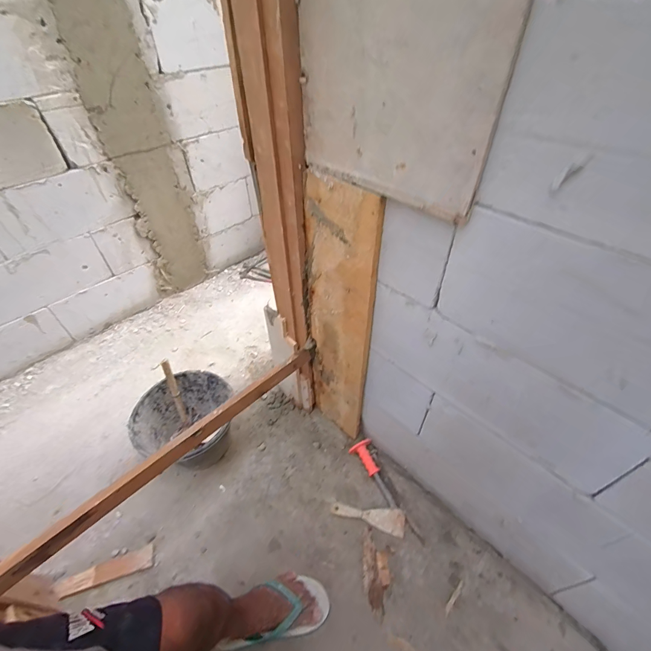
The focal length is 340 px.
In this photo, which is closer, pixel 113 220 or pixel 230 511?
pixel 230 511

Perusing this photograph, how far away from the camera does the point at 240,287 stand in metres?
1.657

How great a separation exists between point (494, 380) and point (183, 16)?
1.429m

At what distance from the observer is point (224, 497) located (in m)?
0.991

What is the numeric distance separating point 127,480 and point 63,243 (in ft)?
3.104

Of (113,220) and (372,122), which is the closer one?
(372,122)

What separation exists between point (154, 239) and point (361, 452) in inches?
45.95

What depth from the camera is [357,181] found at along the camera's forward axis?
1.793 ft

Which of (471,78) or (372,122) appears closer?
(471,78)

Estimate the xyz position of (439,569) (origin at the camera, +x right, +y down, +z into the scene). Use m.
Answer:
(0.293, 0.626, 0.863)

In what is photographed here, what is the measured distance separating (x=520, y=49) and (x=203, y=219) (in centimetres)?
139.8

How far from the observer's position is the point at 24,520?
928mm

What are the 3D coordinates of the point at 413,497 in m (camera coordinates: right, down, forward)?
(0.262, 0.511, 0.998)

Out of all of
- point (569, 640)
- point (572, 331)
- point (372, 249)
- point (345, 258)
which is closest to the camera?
point (572, 331)

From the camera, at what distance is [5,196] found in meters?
1.011

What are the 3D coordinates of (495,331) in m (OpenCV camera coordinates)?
(0.269, 0.009, 0.533)

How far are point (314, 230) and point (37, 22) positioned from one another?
98.6 centimetres

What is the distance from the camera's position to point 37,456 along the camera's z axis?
1.063 metres

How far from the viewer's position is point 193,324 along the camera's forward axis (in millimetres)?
1452

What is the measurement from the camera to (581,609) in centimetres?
73.9

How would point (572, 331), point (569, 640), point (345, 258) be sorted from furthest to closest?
point (569, 640) → point (345, 258) → point (572, 331)

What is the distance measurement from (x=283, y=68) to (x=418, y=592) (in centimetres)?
113.4

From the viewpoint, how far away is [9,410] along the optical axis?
1189mm
